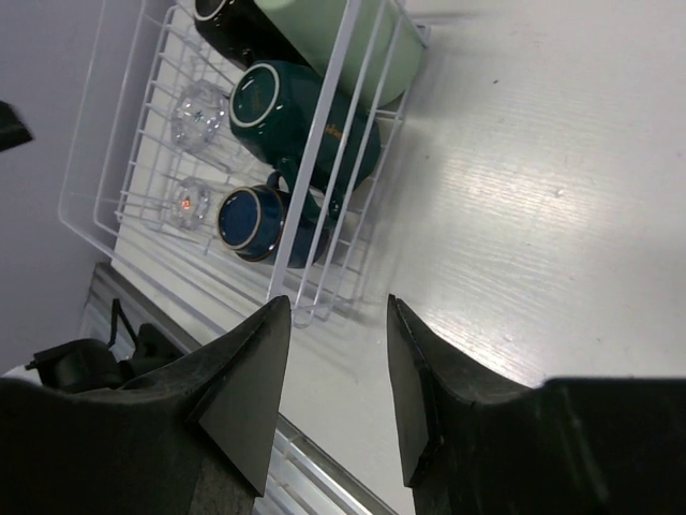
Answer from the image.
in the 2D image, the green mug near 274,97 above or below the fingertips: above
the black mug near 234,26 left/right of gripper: left
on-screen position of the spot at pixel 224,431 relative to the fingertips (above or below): below
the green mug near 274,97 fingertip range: 19.1cm
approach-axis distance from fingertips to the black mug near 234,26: 27.7cm
